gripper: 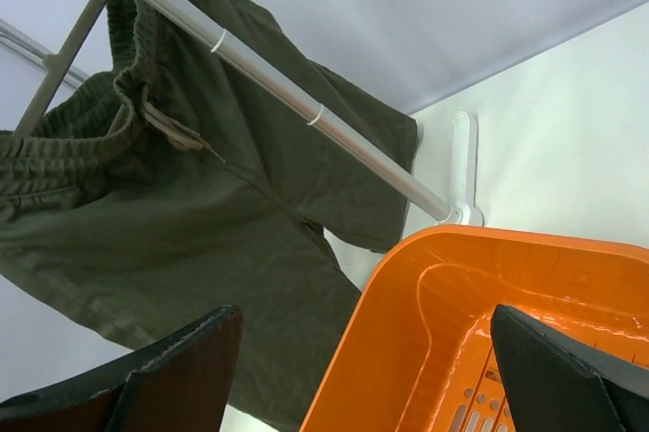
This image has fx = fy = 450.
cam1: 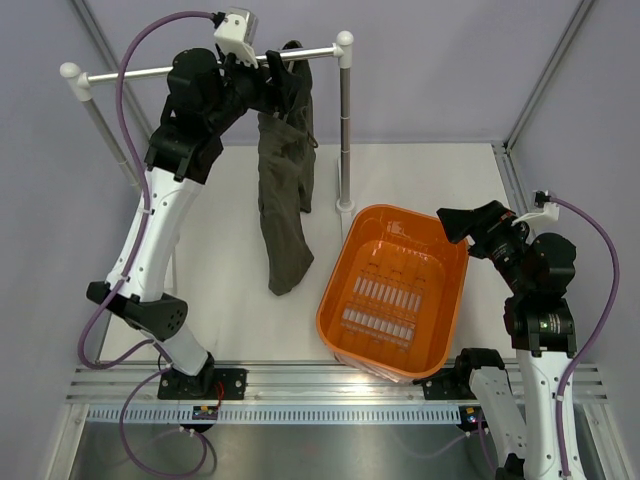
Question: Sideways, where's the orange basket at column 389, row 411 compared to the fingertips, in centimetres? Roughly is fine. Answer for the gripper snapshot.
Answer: right by 2 cm

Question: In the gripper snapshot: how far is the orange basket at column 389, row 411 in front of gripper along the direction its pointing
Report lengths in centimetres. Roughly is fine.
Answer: 8 cm

